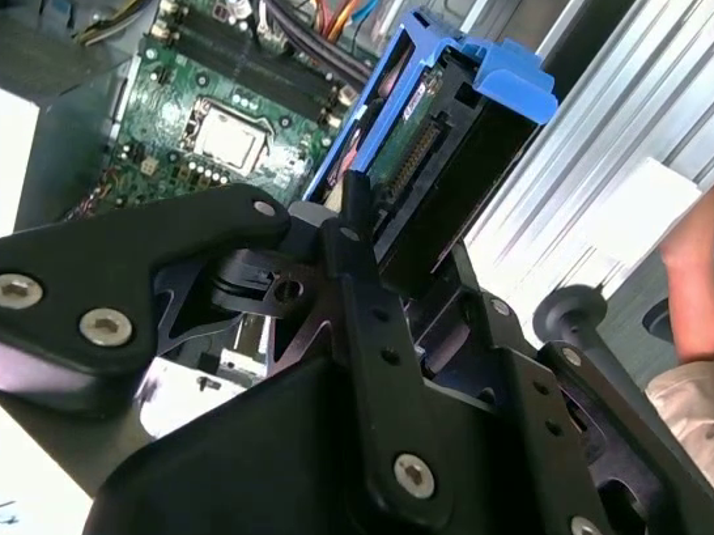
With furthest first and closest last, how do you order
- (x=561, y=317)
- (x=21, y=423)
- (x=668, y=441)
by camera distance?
(x=561, y=317)
(x=668, y=441)
(x=21, y=423)

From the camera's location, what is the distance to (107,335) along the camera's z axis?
67 mm

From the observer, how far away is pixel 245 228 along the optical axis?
101 mm

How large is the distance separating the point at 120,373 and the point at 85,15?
441 millimetres

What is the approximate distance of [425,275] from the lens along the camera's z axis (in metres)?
0.140

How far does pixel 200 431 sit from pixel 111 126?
446 millimetres

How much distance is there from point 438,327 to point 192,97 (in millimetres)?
373

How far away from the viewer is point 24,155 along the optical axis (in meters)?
0.308

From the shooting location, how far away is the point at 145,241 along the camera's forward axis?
85 mm

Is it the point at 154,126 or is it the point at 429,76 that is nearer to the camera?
the point at 429,76

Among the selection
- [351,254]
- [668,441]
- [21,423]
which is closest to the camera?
[21,423]

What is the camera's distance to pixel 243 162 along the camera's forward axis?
0.457m

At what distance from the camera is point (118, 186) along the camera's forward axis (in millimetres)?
471

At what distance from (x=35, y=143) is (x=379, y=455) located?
330mm

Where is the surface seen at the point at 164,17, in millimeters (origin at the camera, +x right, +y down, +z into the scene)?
(-145, -188, 382)

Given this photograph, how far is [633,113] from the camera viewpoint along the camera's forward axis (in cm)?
46.3

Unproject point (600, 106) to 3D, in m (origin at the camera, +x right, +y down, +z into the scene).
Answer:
(0.219, -0.144, 0.459)

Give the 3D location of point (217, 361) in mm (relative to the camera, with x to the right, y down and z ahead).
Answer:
(-108, 73, 402)

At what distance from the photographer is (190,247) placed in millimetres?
89

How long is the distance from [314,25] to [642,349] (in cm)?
72.7

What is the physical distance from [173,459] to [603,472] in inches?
3.32

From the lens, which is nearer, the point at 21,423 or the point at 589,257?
the point at 21,423

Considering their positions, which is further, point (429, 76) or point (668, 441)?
point (668, 441)
